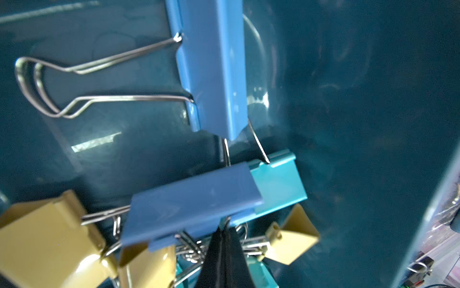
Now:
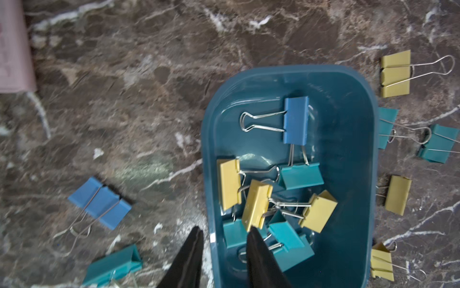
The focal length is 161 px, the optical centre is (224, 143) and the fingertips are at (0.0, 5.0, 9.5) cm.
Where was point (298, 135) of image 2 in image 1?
[224, 117]
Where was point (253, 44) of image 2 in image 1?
out of view
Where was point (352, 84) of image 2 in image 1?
out of view
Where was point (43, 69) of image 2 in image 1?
out of view
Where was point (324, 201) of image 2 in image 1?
[295, 237]
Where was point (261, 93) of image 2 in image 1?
out of view
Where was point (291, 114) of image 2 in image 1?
[196, 51]
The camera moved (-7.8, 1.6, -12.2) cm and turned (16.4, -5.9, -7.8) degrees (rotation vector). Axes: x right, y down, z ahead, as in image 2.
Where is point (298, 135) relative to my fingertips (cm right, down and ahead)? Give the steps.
Match in image 1: (224, 117)
Lens distortion: small
Corrected for the turn = (224, 117) rotated by (-16.4, 5.9, 7.8) degrees = (241, 165)
Shift in x = 241 - 298 = -57 px
Pixels from centre = 241 - 224 = 17 px
Depth = (focal length * move right - pixels from centre * move ahead) / shift = (161 * (-7.8) - 17 * (-12.2)) / (-57) = (-1255.8 - (-207.4)) / (-57) = -1048.4 / (-57) = 18.4 cm
Right of the camera = (x - centre x) * depth / focal length = (298 - 224) * 18.4 / 161 = 8.5 cm
Down from the camera = (y - centre y) * depth / focal length = (135 - 143) * 18.4 / 161 = -0.9 cm
From the fingertips = (right, down, depth) - fingertips = (8.5, -0.9, 18.4) - (0.0, 5.0, 9.5) = (8.5, -5.9, 8.9) cm
Would the fingertips close on that exact spot? no
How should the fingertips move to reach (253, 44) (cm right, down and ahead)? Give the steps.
Match in image 1: out of view, so can't triangulate
Depth: about 18.1 cm
Right of the camera: about 3.2 cm
Down from the camera: about -10.4 cm
From the fingertips = (right, down, depth) - fingertips = (3.2, -10.4, 18.1) - (0.0, 5.0, 9.5) = (3.2, -15.4, 8.6) cm
Would the fingertips close on that exact spot? no
